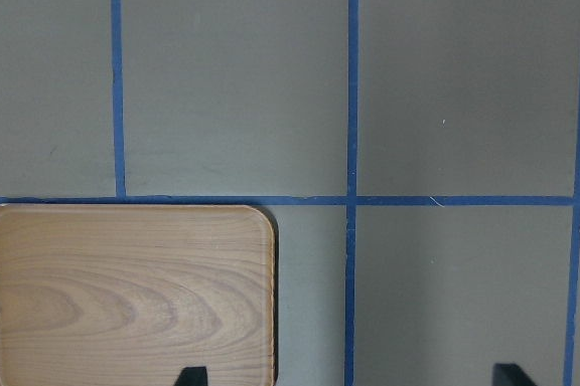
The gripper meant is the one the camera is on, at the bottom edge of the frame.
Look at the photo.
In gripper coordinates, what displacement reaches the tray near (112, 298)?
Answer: The gripper should go 22.8 cm to the left, 7.5 cm down and 33.2 cm forward.
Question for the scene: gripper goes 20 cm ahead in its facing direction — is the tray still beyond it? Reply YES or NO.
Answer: YES
